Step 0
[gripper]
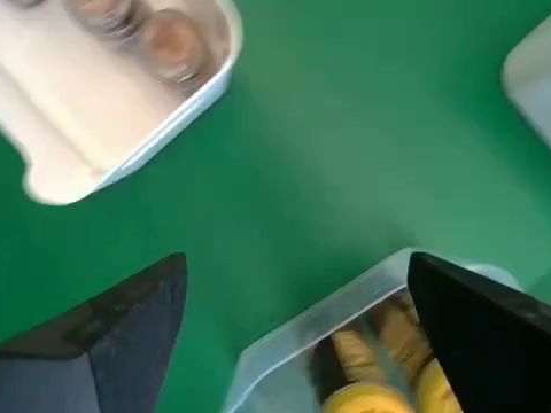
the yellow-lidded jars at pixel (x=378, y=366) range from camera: 197 mm
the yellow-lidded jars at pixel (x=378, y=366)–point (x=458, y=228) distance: 136 mm
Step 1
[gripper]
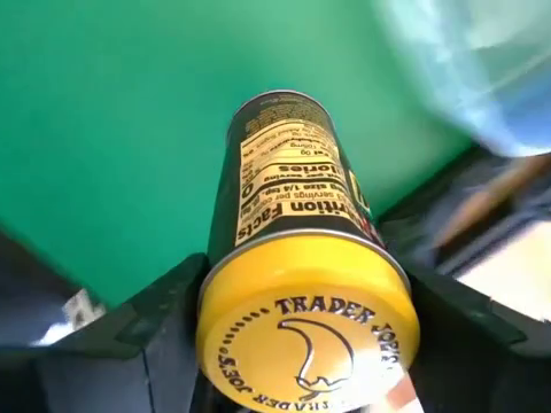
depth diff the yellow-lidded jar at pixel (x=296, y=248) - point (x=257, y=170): -29 mm
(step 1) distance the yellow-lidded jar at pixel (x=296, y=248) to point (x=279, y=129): 58 mm
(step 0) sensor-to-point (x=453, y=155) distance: 274 mm
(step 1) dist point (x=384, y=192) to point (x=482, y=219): 71 mm
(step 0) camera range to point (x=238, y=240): 279 mm
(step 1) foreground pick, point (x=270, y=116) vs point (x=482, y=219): point (x=270, y=116)
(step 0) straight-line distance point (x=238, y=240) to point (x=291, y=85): 118 mm
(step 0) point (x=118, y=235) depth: 277 mm
